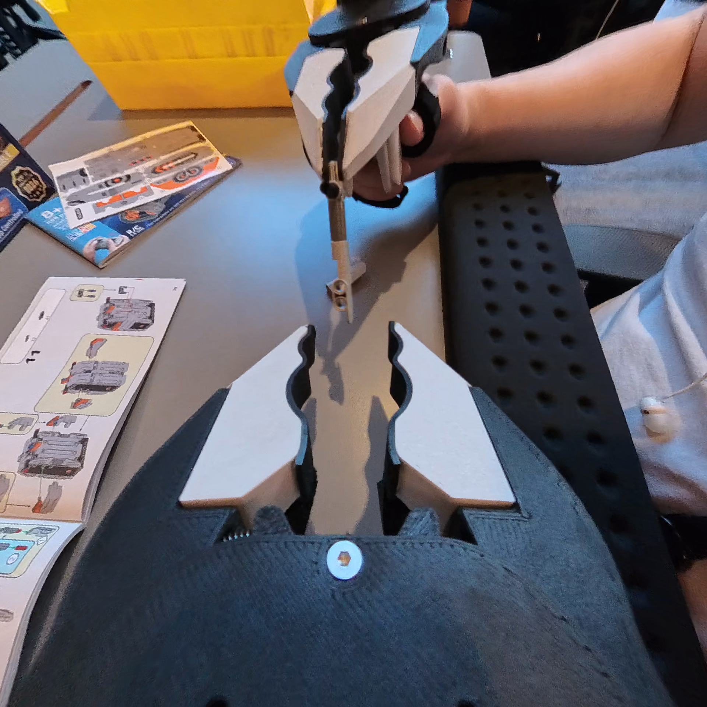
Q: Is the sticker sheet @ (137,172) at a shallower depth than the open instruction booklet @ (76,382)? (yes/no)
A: No
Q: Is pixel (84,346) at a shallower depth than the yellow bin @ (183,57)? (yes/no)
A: Yes
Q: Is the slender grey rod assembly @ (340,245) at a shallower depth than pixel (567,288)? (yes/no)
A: Yes
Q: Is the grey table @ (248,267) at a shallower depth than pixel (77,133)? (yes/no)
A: Yes
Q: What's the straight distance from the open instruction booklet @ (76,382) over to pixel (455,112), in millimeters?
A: About 337 mm
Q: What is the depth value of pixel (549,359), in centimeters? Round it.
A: About 19 cm
